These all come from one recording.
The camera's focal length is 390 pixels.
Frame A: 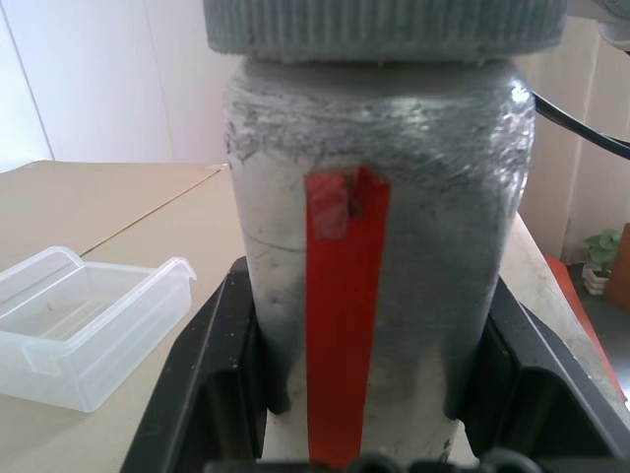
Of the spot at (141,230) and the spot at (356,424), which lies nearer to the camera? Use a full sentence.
Of the spot at (356,424) and the spot at (141,230), the one nearer the lens is the spot at (356,424).

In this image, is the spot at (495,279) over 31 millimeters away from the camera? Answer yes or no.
Yes.

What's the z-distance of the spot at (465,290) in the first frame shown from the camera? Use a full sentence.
The camera sees the spot at (465,290) in the first frame shown at a depth of 58 millimeters.

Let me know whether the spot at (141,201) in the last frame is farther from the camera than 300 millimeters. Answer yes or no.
Yes.

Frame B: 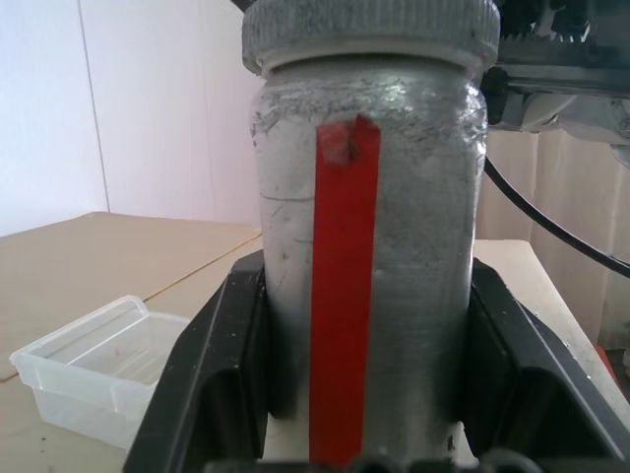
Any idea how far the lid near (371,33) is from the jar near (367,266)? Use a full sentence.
Taking depth into account, the lid near (371,33) and the jar near (367,266) are 34 millimeters apart.

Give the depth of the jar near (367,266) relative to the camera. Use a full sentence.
Looking through the camera, the jar near (367,266) is about 60 millimeters away.

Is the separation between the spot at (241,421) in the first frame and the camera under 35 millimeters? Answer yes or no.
No.

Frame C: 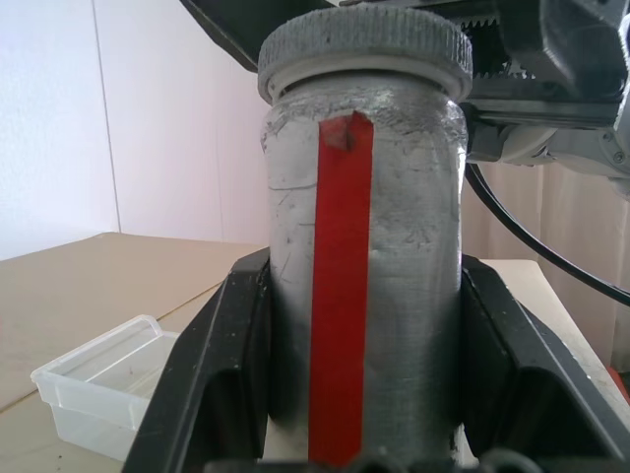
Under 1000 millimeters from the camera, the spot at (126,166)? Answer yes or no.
Yes.

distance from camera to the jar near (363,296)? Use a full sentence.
Measured from the camera, the jar near (363,296) is 64 millimeters away.

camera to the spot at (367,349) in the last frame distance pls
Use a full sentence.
Looking through the camera, the spot at (367,349) in the last frame is about 65 millimeters away.

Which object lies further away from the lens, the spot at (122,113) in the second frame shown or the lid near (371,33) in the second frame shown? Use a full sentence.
Ranking the spot at (122,113) in the second frame shown and the lid near (371,33) in the second frame shown by depth, the farther comes out as the spot at (122,113) in the second frame shown.

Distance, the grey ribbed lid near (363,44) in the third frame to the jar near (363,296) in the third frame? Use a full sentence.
A straight line from the grey ribbed lid near (363,44) in the third frame to the jar near (363,296) in the third frame would be 41 millimeters long.

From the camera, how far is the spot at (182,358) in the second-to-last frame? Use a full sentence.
The estimated depth of the spot at (182,358) in the second-to-last frame from the camera is 61 millimeters.

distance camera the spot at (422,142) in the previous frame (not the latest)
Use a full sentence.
The estimated depth of the spot at (422,142) in the previous frame (not the latest) from the camera is 59 millimeters.

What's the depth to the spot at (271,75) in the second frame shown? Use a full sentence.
Measured from the camera, the spot at (271,75) in the second frame shown is 67 millimeters away.

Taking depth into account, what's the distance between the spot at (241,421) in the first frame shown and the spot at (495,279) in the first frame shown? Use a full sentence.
The spot at (241,421) in the first frame shown and the spot at (495,279) in the first frame shown are 47 millimeters apart.

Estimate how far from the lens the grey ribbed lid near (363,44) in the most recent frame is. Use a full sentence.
The camera is separated from the grey ribbed lid near (363,44) in the most recent frame by 62 millimeters.

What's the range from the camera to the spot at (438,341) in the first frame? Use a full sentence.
The camera sees the spot at (438,341) in the first frame at a depth of 61 millimeters.

